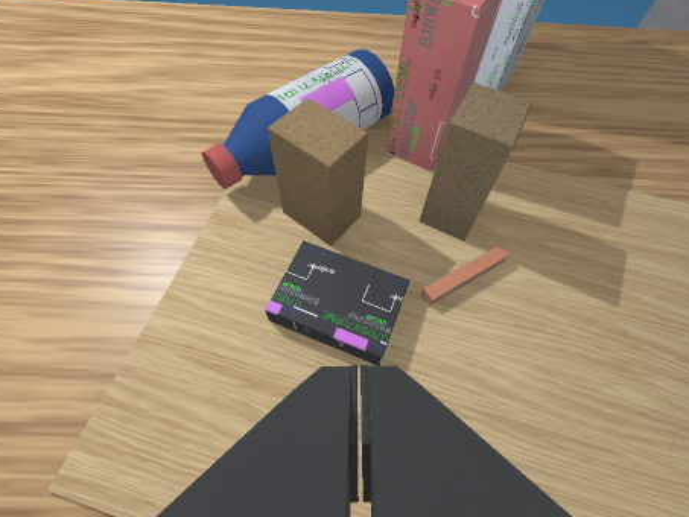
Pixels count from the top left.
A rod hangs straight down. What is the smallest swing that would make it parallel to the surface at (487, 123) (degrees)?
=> around 90 degrees
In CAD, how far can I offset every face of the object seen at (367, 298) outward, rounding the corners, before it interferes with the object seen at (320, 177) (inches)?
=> around 0.5 inches
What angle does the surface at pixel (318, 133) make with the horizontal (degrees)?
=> around 0 degrees
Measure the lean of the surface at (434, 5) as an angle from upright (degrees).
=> around 0 degrees
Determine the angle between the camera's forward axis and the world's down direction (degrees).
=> around 29 degrees
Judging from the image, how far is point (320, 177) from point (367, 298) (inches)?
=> around 3.1 inches
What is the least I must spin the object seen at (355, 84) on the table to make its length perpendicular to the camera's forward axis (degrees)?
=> around 41 degrees
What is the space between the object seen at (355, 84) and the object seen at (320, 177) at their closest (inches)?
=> around 0.2 inches
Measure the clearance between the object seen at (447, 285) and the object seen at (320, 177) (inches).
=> around 2.8 inches
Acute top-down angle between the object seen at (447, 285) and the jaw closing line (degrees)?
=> around 30 degrees
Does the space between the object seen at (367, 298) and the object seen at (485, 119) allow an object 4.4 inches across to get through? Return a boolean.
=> false
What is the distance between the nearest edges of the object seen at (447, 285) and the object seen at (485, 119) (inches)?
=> around 0.7 inches
